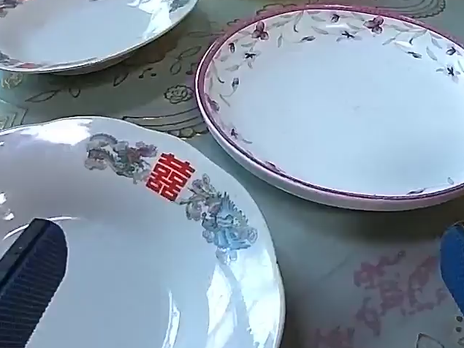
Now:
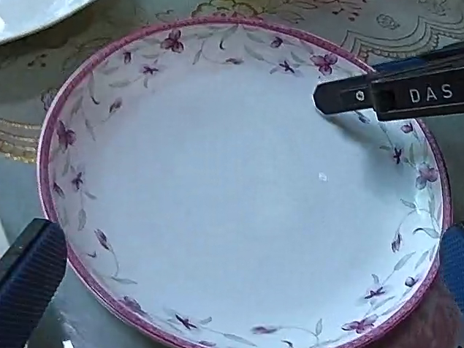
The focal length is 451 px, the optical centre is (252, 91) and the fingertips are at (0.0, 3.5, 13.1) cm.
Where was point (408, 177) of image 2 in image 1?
[463, 83]
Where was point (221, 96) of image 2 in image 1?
[309, 62]
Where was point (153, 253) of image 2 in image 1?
[312, 167]
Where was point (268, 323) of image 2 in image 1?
[416, 188]
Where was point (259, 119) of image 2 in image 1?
[343, 71]
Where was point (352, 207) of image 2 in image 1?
[434, 110]
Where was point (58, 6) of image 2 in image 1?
[154, 27]
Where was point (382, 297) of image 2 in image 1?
out of view
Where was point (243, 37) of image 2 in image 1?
[309, 20]
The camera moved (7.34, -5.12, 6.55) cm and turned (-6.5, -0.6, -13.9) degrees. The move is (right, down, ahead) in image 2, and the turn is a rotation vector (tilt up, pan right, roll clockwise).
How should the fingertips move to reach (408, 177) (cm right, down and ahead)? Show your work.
In image 1: (463, 83)
Lens distortion: large, but it has little effect on this depth
With the camera's turn undone = (463, 83) rotated by (6.5, 0.6, 13.9) degrees = (471, 84)
Shift in y = 84 − 177 = -93 px
Pixels from centre = 84 − 91 = -7 px
Depth = (focal length × move down − pixels from centre × move ahead) / shift = (451 × (-5.12) − (-7) × 6.55) / (-93) = (-2309.12 − (-45.85)) / (-93) = -2263.27 / (-93) = 24.3 cm
Right of the camera ≈ 8.8 cm
Down from the camera ≈ 4.9 cm
Offset = (right, down, depth) − fingertips = (8.8, 4.9, 24.3) − (0.0, 3.5, 13.1) = (8.8, 1.4, 11.2) cm
Would the fingertips close on that exact spot? no
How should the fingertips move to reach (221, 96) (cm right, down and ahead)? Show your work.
In image 1: (309, 62)
Lens distortion: small
With the camera's turn undone = (309, 62) rotated by (6.5, 0.6, 13.9) degrees = (326, 26)
Shift in x = 326 − 221 = 105 px
Pixels from centre = 326 − 252 = 74 px
Depth = (focal length × move right − pixels from centre × move ahead) / shift = (451 × 7.34 − 74 × 6.55) / 105 = (3310.34 − 484.7) / 105 = 2825.64 / 105 = 26.9 cm
Right of the camera = (x − centre x) × depth / focal length = (221 − 252) × 26.9 / 451 = -1.8 cm
Down from the camera = (y − centre y) × depth / focal length = (96 − 91) × 26.9 / 451 = 0.3 cm
Offset = (right, down, depth) − fingertips = (-1.8, 0.3, 26.9) − (0.0, 3.5, 13.1) = (-1.8, -3.2, 13.8) cm
Would the fingertips close on that exact spot? no
